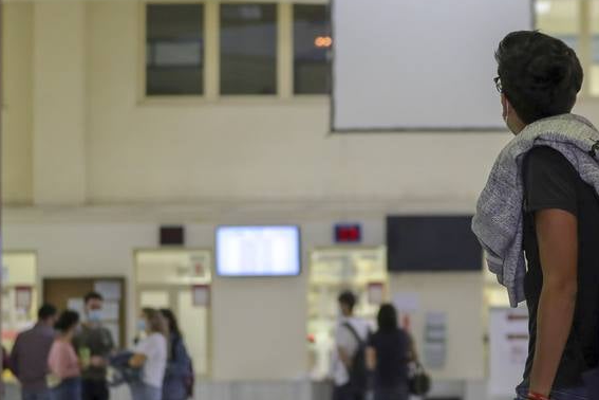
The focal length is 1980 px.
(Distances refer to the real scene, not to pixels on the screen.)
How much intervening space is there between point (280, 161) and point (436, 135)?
1.93m

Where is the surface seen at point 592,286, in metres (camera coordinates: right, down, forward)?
(0.59, 0.17, 3.95)

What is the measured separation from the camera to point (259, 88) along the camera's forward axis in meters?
24.5

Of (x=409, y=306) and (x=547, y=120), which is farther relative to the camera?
(x=409, y=306)

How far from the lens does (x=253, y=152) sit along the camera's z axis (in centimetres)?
2424

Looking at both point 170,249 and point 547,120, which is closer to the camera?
point 547,120

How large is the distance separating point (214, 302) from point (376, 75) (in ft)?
12.5

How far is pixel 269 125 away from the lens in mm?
24285

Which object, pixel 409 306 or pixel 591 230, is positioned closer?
pixel 591 230

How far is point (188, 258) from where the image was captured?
23976 mm

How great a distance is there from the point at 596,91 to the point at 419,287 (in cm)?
333

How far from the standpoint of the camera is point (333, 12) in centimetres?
2128

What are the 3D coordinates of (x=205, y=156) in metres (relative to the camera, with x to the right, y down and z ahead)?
(-1.15, -0.53, 24.26)

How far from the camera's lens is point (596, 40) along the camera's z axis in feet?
80.2

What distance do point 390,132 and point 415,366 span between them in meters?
6.64

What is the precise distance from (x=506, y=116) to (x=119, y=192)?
20.2 meters

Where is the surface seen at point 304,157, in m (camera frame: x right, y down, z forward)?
(0.07, -0.52, 24.17)

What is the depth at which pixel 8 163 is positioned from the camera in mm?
24342

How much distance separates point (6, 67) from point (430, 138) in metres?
5.26

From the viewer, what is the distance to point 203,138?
24322mm

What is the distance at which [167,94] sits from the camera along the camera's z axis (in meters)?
24.5
